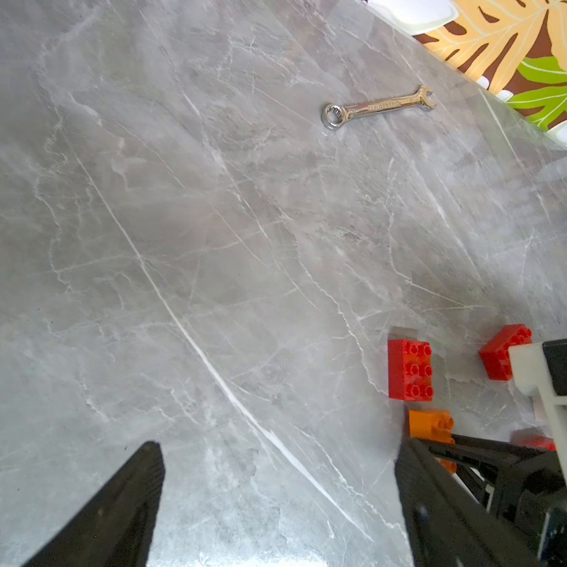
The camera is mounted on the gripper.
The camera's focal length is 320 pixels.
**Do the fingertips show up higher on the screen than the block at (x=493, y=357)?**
No.

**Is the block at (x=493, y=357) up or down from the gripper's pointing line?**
You'd move down.

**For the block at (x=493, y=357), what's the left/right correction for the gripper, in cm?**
Should be 22.4 centimetres to the right.

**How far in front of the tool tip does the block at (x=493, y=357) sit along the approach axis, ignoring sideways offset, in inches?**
Roughly 7.9 inches ahead of the tips.

